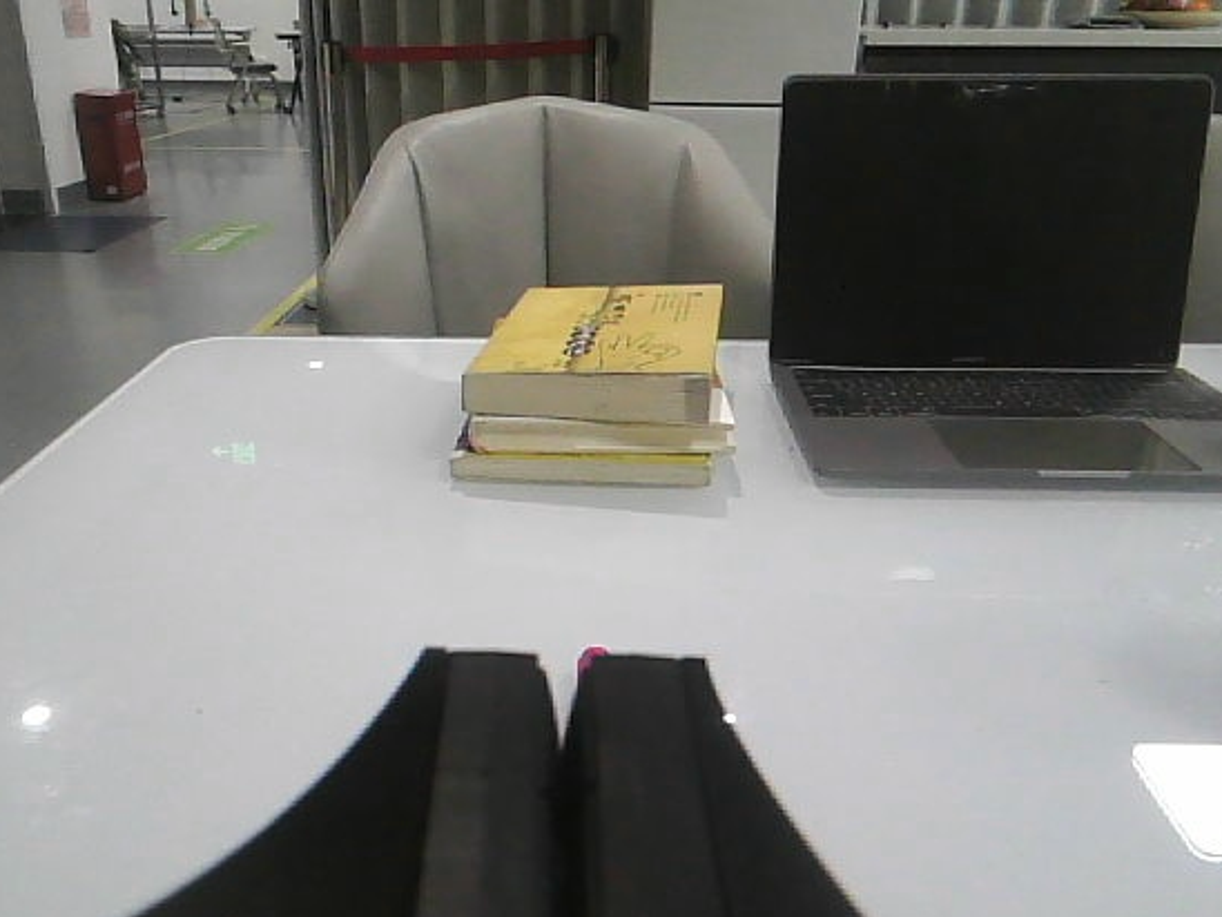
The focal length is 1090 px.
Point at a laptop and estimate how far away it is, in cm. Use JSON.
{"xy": [984, 239], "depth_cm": 79.7}
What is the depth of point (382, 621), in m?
0.498
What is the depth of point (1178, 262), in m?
0.797
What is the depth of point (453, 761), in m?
0.095
